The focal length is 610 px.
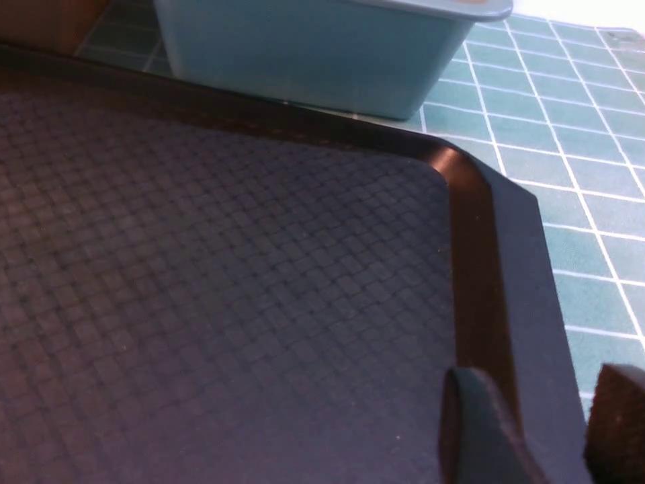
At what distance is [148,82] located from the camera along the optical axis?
37.2cm

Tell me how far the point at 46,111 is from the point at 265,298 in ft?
0.57

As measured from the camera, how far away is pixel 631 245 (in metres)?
0.36

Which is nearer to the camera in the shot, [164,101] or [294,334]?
[294,334]

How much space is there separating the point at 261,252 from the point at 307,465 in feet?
0.36

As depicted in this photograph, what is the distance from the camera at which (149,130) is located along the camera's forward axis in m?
0.35

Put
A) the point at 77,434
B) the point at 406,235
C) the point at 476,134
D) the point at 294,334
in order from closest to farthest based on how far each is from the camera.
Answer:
the point at 77,434 → the point at 294,334 → the point at 406,235 → the point at 476,134

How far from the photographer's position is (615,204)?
38.8 centimetres

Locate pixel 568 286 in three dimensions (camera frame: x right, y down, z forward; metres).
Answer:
(0.130, 0.023, 0.323)

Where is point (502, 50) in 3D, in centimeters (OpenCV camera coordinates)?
(15.4, -16.4, 52.9)

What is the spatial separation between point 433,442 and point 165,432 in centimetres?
10.0

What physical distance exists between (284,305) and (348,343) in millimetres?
33

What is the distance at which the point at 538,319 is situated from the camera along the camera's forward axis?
9.52 inches

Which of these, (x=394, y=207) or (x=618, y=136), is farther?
(x=618, y=136)

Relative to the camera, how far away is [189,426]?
218mm

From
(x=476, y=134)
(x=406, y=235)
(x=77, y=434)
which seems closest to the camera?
(x=77, y=434)

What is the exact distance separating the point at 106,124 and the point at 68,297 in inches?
5.09

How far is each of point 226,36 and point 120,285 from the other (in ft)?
0.57

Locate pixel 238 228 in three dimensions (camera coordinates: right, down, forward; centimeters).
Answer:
(-4.2, -0.7, 30.2)

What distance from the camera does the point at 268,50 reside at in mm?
366

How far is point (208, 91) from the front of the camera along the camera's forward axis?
373 millimetres

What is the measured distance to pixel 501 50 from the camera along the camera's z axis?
529 mm
